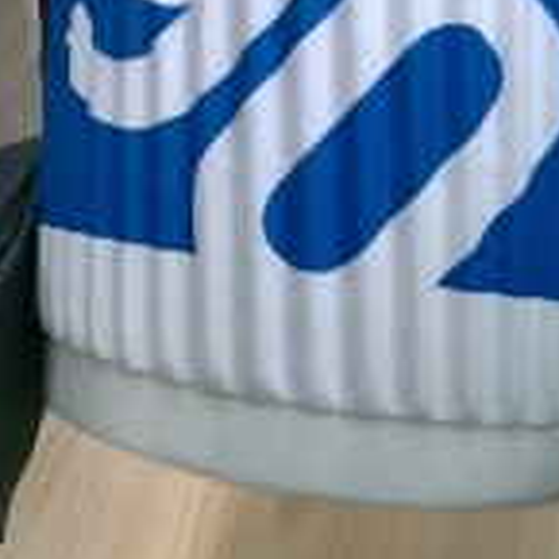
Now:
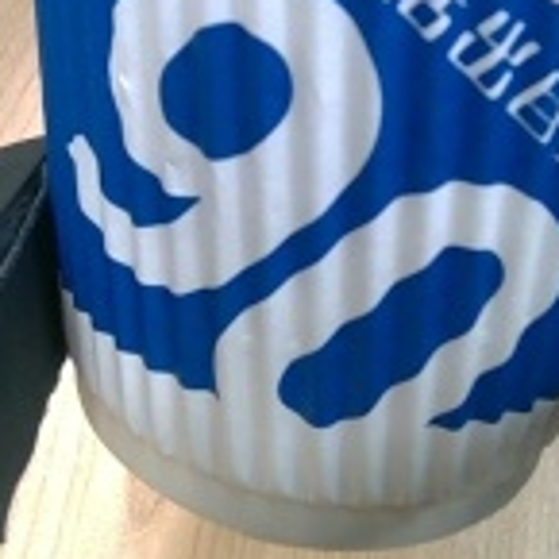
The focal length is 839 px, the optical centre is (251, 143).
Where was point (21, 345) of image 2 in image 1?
on the gripper
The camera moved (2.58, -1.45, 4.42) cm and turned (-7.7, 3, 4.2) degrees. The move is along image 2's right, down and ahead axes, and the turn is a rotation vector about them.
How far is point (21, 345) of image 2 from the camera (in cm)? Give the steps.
Same point in image 1: it moves with the camera, so can't triangulate
Depth by eye ≈ 8.0 cm
